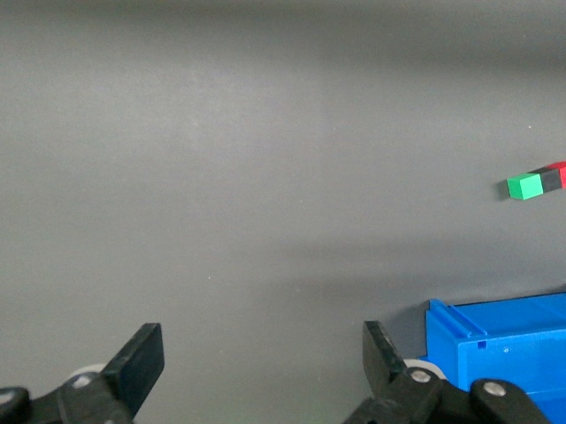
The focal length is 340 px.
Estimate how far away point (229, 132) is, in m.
0.574
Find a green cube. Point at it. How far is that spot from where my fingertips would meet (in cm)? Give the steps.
Where the fingertips would meet: at (264, 345), depth ≈ 16.4 cm
Green cube: at (525, 185), depth ≈ 57.1 cm
Ahead = object depth - fingertip depth = 57.1 - 16.4 = 40.7 cm
Right of the fingertips ≈ 41.4 cm
Down from the fingertips ≈ -11.3 cm
Straight-line distance = √(ahead² + right² + down²) = √(40.7² + 41.4² + (-11.3)²) = 59.1 cm
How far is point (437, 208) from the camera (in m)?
0.610
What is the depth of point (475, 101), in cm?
58.4
